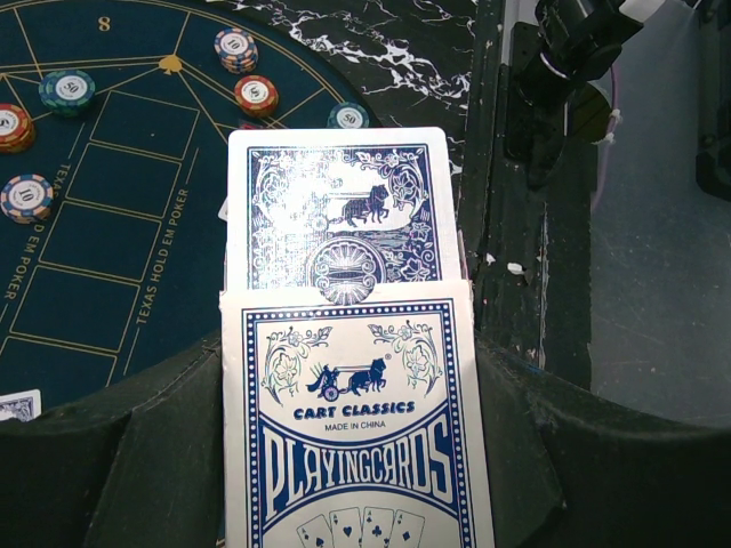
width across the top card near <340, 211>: 2.4 inches
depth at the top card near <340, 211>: 4.9 inches
